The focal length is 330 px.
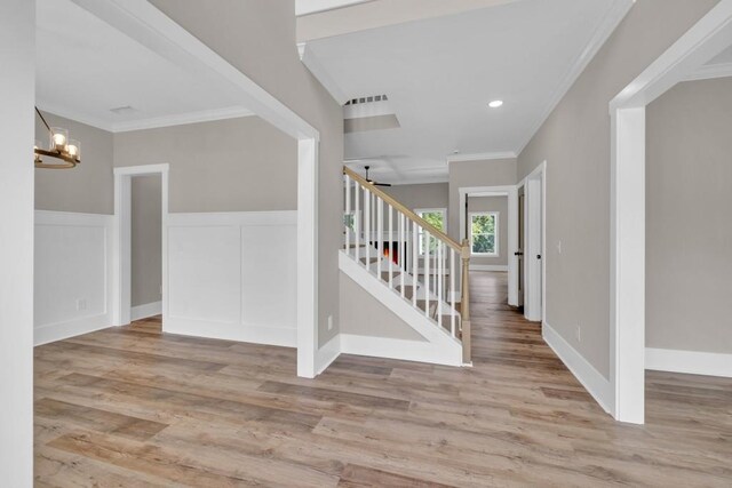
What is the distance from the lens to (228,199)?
12.4ft

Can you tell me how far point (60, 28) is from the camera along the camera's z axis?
227cm

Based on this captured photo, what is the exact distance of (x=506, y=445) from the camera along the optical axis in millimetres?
1854

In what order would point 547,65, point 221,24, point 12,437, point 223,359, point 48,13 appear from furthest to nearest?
point 223,359 → point 547,65 → point 48,13 → point 221,24 → point 12,437

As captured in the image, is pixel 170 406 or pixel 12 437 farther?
pixel 170 406

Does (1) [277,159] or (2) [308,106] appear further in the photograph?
(1) [277,159]

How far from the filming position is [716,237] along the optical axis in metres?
2.75

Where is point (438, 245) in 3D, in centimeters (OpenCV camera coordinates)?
(70, 1, 320)

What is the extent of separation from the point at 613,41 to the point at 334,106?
2.13m

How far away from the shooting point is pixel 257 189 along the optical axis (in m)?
3.67

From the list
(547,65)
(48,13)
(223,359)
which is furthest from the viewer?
(223,359)

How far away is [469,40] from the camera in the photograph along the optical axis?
2.35 m

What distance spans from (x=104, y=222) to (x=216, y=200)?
160cm

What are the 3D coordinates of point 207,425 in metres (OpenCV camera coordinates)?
(-0.98, 1.12, 2.06)

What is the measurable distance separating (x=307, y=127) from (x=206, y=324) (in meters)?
2.60

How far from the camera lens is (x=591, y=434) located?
1.93m

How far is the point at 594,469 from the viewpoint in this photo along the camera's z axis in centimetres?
166

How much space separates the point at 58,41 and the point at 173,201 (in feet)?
5.97

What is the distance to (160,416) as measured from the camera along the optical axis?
84.9 inches

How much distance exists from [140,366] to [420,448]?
2.58 meters

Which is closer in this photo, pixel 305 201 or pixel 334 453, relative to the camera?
pixel 334 453

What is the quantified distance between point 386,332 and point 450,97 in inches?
93.2

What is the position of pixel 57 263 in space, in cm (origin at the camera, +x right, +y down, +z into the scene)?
(-340, 21, 368)
